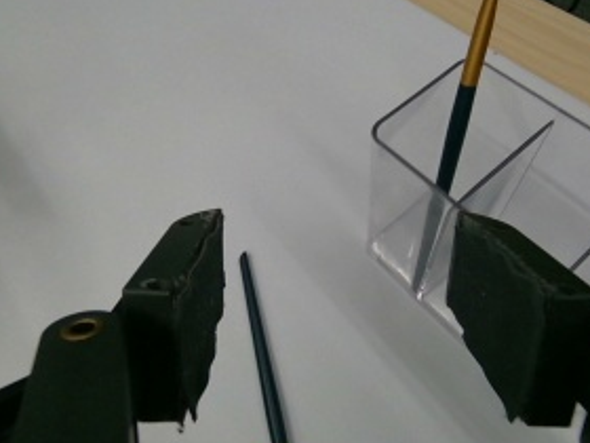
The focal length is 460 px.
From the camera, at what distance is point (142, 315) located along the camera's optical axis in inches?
2.73

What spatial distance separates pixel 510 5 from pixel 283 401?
36.5cm

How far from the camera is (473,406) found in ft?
0.718

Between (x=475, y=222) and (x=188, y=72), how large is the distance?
309 mm

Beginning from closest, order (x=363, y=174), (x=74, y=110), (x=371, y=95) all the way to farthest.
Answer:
(x=363, y=174) < (x=371, y=95) < (x=74, y=110)

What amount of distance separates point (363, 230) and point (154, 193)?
0.137 m

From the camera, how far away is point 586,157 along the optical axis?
17.5 centimetres

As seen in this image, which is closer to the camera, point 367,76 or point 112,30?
point 367,76

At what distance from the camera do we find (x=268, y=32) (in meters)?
0.363

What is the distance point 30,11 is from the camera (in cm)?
41.1

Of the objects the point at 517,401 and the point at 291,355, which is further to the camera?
the point at 291,355

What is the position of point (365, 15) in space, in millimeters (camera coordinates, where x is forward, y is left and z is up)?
(360, -56, 164)

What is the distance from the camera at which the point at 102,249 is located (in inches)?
11.16

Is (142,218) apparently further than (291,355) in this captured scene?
Yes

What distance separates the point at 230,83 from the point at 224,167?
0.255 feet

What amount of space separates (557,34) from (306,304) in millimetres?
302

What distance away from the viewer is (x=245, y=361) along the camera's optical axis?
241mm

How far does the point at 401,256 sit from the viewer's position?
9.13 inches

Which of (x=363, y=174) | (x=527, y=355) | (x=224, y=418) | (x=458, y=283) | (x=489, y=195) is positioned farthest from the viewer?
(x=363, y=174)

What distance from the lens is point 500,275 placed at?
0.080m

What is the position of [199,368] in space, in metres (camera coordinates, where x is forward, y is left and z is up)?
(0.080, 0.017, -0.025)

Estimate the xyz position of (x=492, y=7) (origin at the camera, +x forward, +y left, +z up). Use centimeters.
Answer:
(17.0, -7.4, 8.1)

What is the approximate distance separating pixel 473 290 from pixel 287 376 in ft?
0.538
